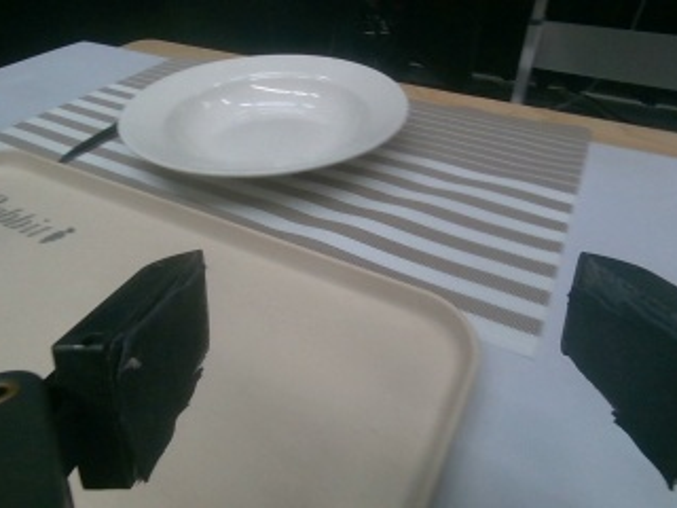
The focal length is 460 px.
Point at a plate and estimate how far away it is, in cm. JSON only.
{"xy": [276, 113], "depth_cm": 39.7}
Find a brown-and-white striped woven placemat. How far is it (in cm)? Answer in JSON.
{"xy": [441, 210], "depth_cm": 29.8}
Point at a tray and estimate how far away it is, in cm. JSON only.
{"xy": [320, 418], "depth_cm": 18.8}
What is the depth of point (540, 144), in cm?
36.4
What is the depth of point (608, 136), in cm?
41.6
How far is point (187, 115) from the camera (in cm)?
37.0
